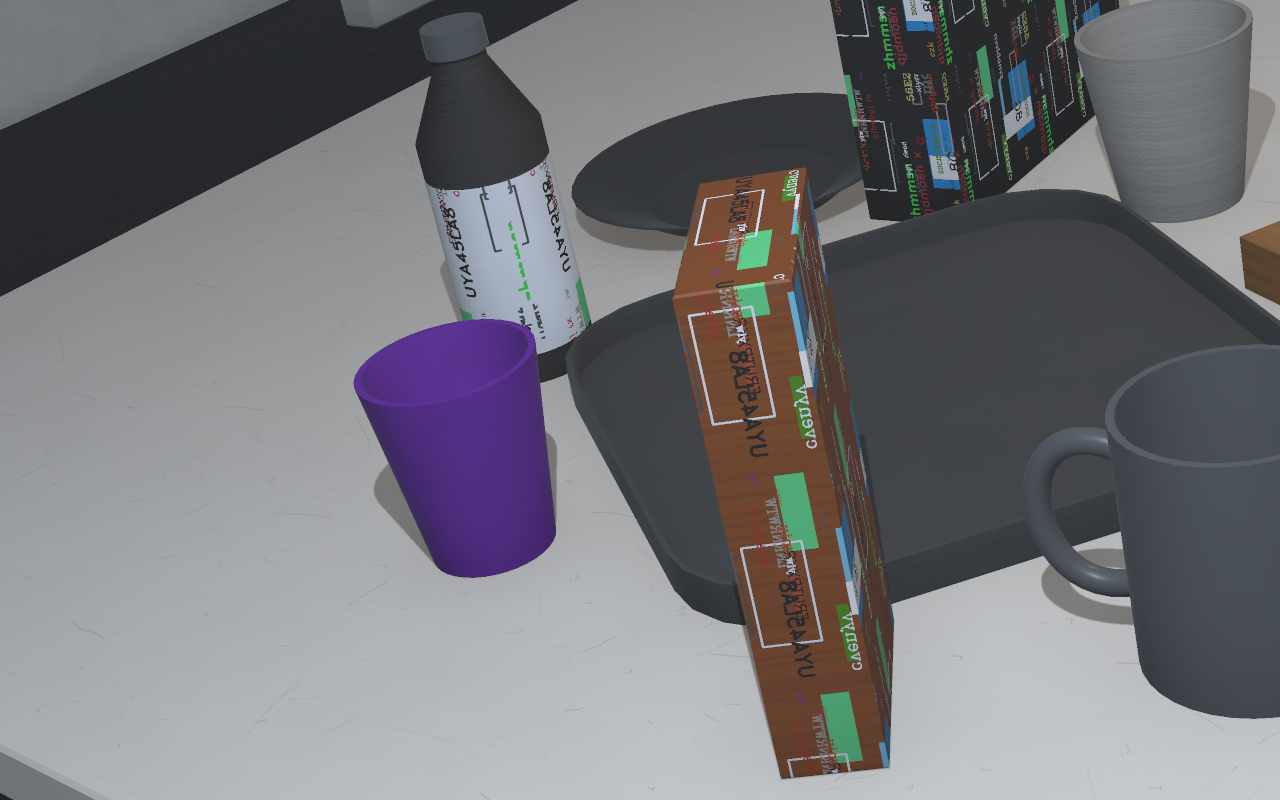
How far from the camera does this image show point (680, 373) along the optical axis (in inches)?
44.14

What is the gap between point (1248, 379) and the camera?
0.83m

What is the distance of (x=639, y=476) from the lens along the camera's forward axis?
103.8 cm

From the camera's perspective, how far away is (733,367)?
0.75 meters

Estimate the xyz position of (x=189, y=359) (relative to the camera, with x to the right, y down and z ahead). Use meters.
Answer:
(-0.239, -0.022, 1.271)

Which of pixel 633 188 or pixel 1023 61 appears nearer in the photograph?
pixel 1023 61

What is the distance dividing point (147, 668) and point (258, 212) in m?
0.52

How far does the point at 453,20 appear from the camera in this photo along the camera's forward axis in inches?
43.61

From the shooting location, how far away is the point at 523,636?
0.94 meters

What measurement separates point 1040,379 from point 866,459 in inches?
3.58

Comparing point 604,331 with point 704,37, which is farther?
point 704,37

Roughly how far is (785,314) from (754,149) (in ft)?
2.06

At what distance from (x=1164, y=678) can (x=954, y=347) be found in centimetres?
29.7

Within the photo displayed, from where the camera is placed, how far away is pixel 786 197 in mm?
796

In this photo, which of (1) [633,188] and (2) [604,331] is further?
(1) [633,188]

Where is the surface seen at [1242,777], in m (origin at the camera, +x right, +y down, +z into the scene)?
(0.194, 0.122, 0.772)

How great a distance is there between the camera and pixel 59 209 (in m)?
3.51

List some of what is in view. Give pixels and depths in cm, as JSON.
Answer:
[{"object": "bottle", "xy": [497, 194], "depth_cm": 110.9}, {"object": "box", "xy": [788, 470], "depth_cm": 76.7}]
